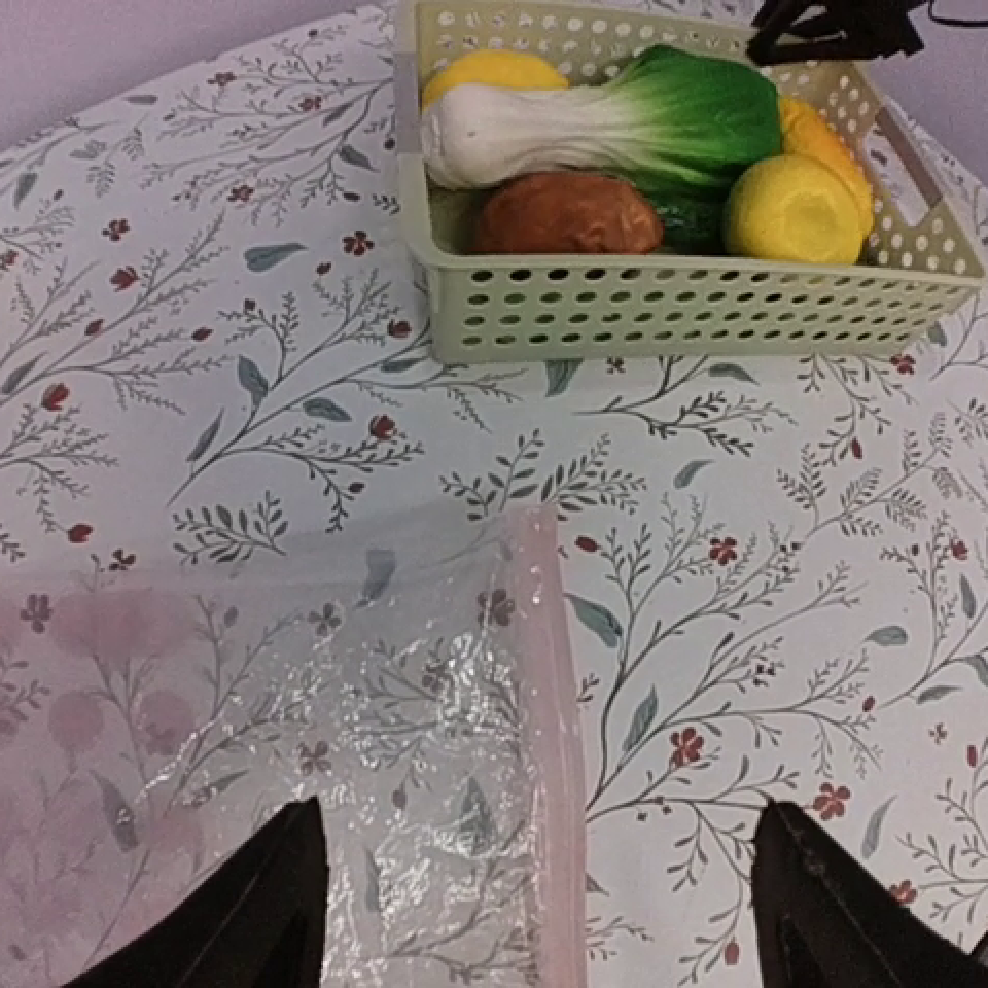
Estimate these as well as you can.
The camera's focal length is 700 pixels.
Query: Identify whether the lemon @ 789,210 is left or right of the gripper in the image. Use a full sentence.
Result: In the photo, the lemon @ 789,210 is found to the right of the gripper.
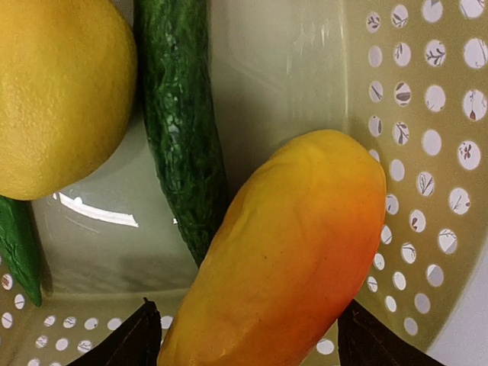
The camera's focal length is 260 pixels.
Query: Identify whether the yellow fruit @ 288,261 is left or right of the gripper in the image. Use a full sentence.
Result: In the photo, the yellow fruit @ 288,261 is found to the right of the gripper.
